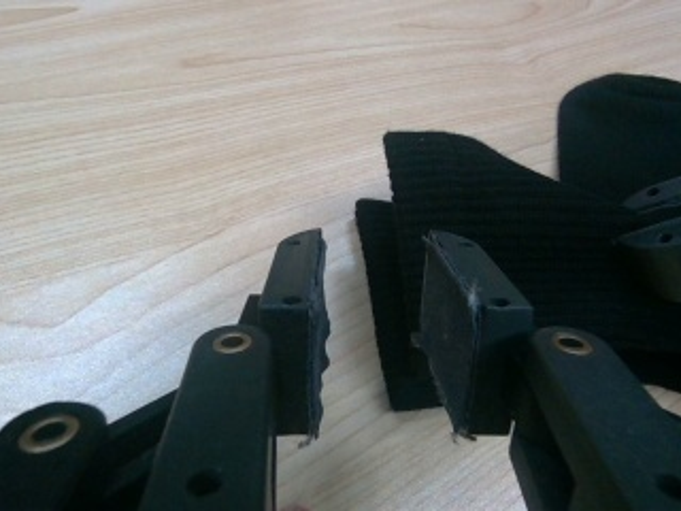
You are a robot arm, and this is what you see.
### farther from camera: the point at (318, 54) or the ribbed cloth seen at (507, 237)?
The point at (318, 54)

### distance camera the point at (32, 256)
About 0.150 metres

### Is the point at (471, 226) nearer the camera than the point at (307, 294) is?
Nope

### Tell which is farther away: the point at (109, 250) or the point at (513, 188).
The point at (109, 250)

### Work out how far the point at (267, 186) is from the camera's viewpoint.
About 0.178 metres

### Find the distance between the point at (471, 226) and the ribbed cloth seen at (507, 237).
About 0.011 metres

